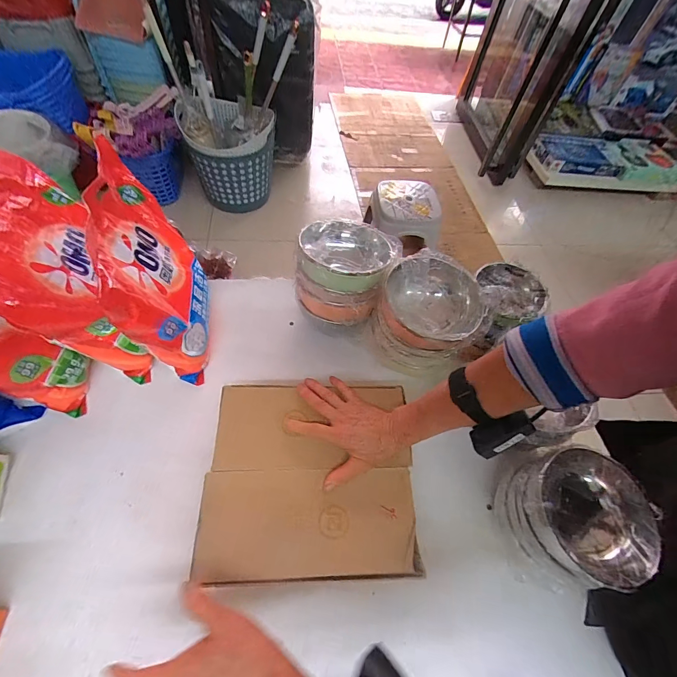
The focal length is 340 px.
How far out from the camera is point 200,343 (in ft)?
2.01

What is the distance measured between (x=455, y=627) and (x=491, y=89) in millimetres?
2831

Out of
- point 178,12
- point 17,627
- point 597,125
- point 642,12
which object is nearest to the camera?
point 17,627

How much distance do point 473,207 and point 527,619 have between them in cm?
177.8

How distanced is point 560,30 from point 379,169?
0.91 m

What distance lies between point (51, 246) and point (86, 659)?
56.1 cm

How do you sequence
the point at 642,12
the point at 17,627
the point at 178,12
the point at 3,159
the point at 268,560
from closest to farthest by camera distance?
the point at 268,560, the point at 17,627, the point at 3,159, the point at 178,12, the point at 642,12

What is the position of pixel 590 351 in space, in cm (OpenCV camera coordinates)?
(20.8, 1.1, 28.1)

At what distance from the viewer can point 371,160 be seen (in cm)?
200.2

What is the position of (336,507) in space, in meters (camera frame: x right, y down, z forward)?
(-0.002, 0.218, 0.438)

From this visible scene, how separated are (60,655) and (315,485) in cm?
37.8

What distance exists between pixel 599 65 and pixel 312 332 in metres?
2.30

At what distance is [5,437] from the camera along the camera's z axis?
0.54 meters

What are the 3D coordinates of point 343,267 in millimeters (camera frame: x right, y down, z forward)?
(8, -127, 610)

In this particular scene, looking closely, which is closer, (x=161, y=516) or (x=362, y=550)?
(x=362, y=550)

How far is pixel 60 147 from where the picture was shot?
1186 mm

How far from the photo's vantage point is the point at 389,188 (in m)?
1.39

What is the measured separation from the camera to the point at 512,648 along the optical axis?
19.16 inches

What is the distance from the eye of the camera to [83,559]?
1.594 feet

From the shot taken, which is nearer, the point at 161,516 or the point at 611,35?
the point at 161,516

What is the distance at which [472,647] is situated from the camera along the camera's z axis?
48.1 centimetres

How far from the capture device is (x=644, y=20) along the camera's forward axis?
1.73 metres

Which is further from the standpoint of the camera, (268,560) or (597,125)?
(597,125)
